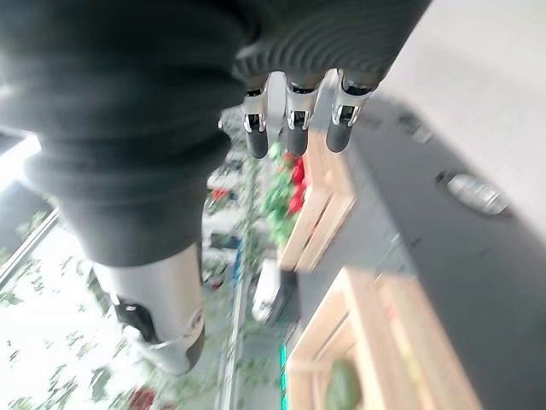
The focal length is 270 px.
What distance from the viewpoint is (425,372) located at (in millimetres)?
337

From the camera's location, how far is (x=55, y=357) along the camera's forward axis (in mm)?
1083

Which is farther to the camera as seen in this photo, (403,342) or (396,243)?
(396,243)

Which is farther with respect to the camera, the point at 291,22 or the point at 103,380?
the point at 103,380

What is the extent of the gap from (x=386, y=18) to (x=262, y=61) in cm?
4.1

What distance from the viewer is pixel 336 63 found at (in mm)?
102

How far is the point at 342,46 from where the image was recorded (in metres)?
0.092

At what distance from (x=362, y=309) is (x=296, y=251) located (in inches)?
20.69

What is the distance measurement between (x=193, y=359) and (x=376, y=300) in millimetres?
367

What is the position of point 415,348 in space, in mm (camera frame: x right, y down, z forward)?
(204, 172, 360)

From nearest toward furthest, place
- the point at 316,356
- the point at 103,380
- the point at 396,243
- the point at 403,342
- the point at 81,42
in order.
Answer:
the point at 81,42, the point at 403,342, the point at 396,243, the point at 316,356, the point at 103,380

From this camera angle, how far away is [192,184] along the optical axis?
0.062m

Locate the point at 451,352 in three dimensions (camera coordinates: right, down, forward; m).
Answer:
(0.257, 0.181, 0.367)

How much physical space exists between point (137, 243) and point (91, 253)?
16mm

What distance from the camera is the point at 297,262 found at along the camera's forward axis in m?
0.958

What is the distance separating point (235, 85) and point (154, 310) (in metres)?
0.065

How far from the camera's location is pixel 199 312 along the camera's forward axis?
0.092 m

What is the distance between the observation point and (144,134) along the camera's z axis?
5.1cm

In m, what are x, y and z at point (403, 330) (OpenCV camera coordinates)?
(0.197, 0.156, 0.377)

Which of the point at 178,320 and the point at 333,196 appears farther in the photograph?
the point at 333,196

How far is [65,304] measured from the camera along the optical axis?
49.02 inches

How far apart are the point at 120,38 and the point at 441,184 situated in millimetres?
853

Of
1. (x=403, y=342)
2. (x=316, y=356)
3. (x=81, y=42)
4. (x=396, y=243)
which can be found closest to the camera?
(x=81, y=42)
